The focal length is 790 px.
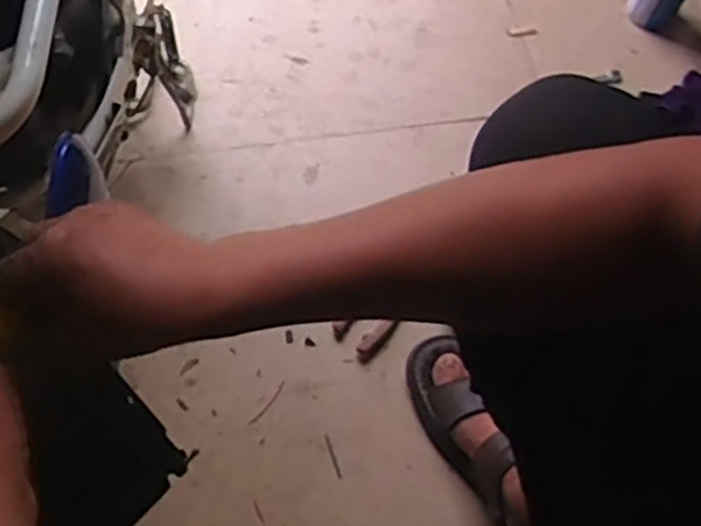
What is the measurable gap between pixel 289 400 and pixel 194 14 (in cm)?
57.1

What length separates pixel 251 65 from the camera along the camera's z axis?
106.4cm

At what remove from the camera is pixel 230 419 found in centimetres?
86.3

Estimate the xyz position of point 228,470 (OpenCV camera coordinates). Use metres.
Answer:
(-0.132, 0.220, 0.842)

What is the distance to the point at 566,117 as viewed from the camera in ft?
1.644

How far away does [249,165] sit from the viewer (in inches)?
39.42

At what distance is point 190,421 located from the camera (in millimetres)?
854

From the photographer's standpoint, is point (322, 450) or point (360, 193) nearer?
point (322, 450)

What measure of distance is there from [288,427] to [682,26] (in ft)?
2.613

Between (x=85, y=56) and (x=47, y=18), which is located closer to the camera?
(x=47, y=18)

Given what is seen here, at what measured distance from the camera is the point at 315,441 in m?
0.869

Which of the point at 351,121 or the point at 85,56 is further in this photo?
the point at 351,121

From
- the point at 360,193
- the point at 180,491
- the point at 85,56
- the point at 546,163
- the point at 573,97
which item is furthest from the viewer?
the point at 360,193

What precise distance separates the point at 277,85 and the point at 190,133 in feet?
0.455

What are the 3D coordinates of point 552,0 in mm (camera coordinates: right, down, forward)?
(296, -390, 1182)

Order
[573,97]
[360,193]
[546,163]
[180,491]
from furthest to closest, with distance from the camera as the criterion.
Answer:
[360,193], [180,491], [573,97], [546,163]

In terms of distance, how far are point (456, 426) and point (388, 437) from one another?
0.075 metres

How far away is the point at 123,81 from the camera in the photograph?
78.0 centimetres

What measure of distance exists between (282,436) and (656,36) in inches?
30.67

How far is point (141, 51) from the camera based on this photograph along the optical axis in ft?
2.724

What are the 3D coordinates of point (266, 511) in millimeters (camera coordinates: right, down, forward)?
(-90, 258, 834)

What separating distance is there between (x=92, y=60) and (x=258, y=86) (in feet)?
1.070

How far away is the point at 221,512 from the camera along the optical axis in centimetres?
82.5
